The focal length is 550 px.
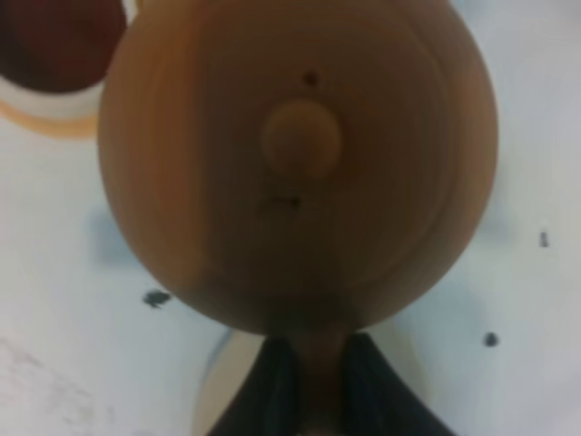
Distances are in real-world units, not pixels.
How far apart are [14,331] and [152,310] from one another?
5.1 cm

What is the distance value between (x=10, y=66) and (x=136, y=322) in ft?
0.350

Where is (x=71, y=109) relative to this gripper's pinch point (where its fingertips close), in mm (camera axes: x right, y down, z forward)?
(-76, -67, 66)

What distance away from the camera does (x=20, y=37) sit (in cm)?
20.1

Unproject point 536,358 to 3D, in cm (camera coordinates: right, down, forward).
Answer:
(12.8, 7.3, 29.4)

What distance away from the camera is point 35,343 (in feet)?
0.706

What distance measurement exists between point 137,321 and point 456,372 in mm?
157

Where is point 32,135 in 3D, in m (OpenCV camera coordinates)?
(-0.099, -0.032, 0.212)

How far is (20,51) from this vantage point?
20.1 centimetres

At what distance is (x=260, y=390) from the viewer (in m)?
0.093

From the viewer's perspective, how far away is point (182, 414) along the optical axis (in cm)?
23.4

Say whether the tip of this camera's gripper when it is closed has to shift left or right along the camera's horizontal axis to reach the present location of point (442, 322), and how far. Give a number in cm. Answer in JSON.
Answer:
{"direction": "right", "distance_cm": 7.1}

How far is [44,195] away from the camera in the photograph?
21.4 cm

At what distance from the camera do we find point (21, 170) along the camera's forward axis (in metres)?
0.211

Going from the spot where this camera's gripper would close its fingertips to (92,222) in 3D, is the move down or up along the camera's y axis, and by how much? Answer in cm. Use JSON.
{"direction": "up", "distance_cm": 2.9}

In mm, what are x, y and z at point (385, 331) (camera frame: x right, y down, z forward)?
(44, 53, 263)

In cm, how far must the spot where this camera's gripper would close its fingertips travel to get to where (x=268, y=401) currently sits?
3.1

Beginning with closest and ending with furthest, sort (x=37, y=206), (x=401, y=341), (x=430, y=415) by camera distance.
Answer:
(x=430, y=415)
(x=37, y=206)
(x=401, y=341)

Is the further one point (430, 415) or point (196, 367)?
point (196, 367)

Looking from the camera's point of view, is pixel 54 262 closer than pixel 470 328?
Yes

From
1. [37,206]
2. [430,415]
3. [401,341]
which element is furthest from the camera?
[401,341]

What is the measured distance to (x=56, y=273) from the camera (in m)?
0.217

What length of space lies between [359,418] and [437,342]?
0.635 ft

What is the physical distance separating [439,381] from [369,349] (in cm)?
18.7

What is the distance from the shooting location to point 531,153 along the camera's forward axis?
290 millimetres

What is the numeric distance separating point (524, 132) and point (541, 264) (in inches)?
2.76
